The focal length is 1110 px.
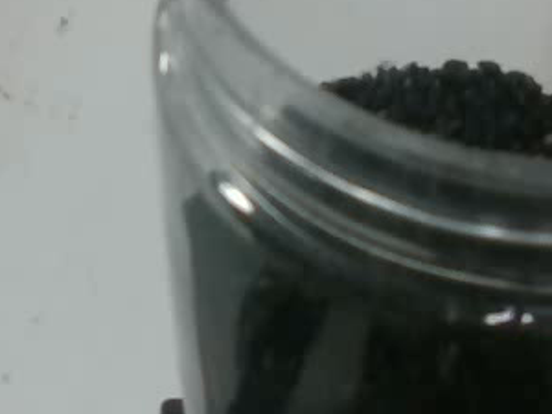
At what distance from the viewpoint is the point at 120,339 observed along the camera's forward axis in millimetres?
419

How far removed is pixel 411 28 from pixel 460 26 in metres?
0.015

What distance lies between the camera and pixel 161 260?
41.1cm

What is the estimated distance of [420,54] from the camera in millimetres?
334

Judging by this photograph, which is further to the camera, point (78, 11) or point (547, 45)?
point (78, 11)

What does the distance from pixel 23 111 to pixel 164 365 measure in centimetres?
14.1

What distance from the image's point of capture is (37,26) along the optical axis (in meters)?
0.476

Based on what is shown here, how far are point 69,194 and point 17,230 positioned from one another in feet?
0.114

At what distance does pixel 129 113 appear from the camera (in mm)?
432

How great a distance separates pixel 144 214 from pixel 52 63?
0.092 metres

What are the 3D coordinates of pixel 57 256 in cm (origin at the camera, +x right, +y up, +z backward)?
(-8.9, -2.0, -44.7)

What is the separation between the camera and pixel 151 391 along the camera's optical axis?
40.4cm

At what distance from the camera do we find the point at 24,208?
0.465m

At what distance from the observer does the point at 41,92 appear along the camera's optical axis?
46.8cm

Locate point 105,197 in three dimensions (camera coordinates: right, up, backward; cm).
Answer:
(-6.7, 0.4, -43.4)

